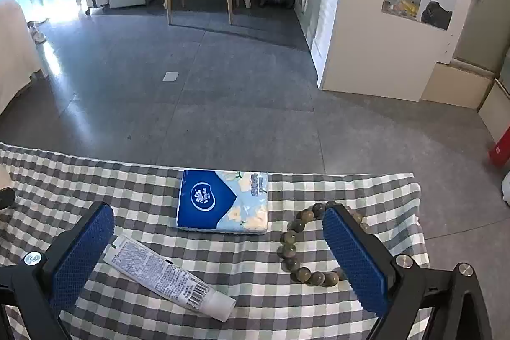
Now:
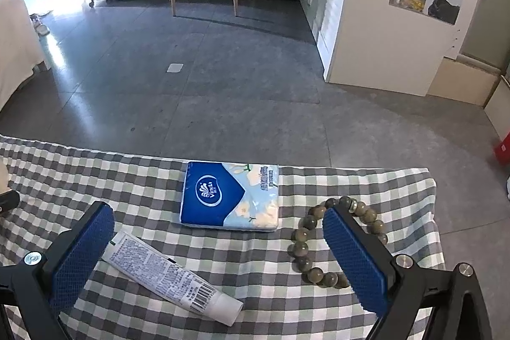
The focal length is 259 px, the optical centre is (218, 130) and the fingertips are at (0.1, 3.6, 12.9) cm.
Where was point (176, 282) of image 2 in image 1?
[173, 281]
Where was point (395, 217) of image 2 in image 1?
[380, 220]
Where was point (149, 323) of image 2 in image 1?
[148, 320]
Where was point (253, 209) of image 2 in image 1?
[244, 213]
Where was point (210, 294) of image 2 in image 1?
[205, 291]
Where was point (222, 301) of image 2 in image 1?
[216, 298]
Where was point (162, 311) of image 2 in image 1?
[160, 309]
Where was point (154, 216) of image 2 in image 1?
[152, 221]
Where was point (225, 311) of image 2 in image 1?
[219, 308]
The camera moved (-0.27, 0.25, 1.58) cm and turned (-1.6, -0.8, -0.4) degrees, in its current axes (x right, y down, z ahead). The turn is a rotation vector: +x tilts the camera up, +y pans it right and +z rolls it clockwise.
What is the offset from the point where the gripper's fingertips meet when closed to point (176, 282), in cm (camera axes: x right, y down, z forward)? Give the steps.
In image 1: (173, 281)
Lens distortion: too large to triangulate
Depth: about 15.7 cm
Right of the camera: about -3.0 cm
Down from the camera: about 10.6 cm
From the fingertips = (right, down, depth) - fingertips = (-3.0, 10.6, 15.7) - (0.1, 3.6, 12.9) = (-3.1, 7.0, 2.8) cm
Between the fingers? no
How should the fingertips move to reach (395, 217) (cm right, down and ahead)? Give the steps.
In image 1: (380, 220)
Lens distortion: too large to triangulate
Depth: about 17.4 cm
Right of the camera: about 15.1 cm
Down from the camera: about 7.4 cm
From the fingertips = (right, down, depth) - fingertips = (15.1, 7.4, 17.4) - (0.1, 3.6, 12.9) = (15.0, 3.8, 4.5) cm
Between the fingers? no
